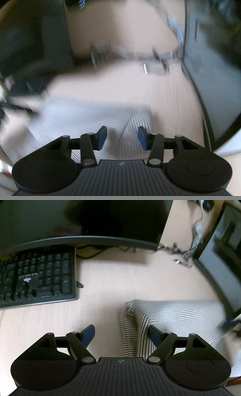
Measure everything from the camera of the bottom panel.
how far away is the dark monitor at (90, 222) from the camera in this shot
No need to be exact.
Approx. 18 cm
Measure the black keyboard at (37, 278) to the dark monitor at (90, 222), straight line. No need to be exact.
Approx. 16 cm
How far into the scene is pixel (111, 328), counting from the camera? No need to be exact.
Approx. 21 cm
What's the straight distance from pixel (111, 328) over to pixel (61, 258)? No need to be exact.
Approx. 19 cm
how far away is pixel (207, 347) from the camera in this shot
No need to be exact.
Approx. 6 cm
Using depth, how far is pixel (207, 347) from pixel (205, 244)? No need to be exact.
Approx. 56 cm
